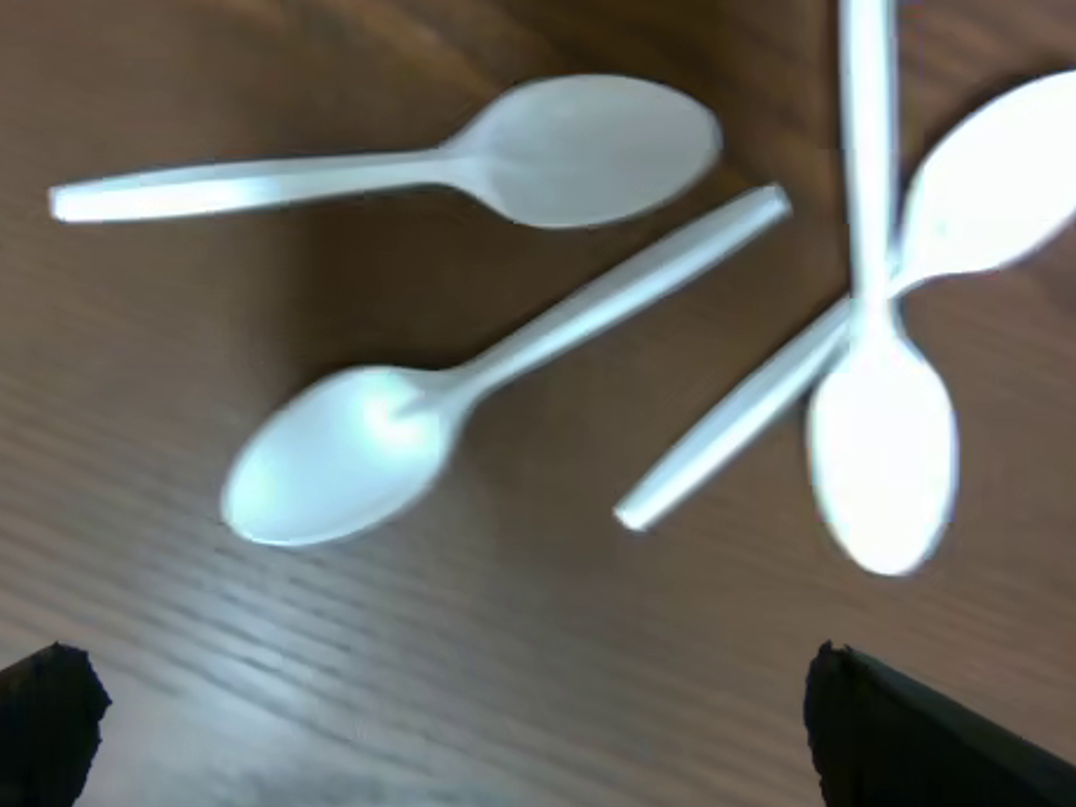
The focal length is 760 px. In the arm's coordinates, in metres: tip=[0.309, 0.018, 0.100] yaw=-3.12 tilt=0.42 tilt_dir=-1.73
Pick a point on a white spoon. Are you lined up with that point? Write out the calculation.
White spoon: pixel (1016, 171)
Going straight down, the gripper lands at: (407, 525)
Offset right in the image ~ 0.160 m
Offset up in the image ~ 0.096 m
Image right, in the arm's axes = (cos(yaw), sin(yaw)) = (cos(-3.12), sin(-3.12)) = (-1.000, -0.022)
Image up, in the arm's axes = (-sin(yaw), cos(yaw)) = (0.022, -1.000)
Move = offset right * image right + offset up * image up = 0.160 * (-1.000, -0.022) + 0.096 * (0.022, -1.000) = (-0.158, -0.100) m
New position = tip + move = (0.309, 0.018) + (-0.158, -0.100) = (0.151, -0.082) m
Length of the move = sqrt((-0.158)**2 + (-0.100)**2) = 0.187 m
Lined up (within 0.02 m)? 0.187 >= 0.02, so no
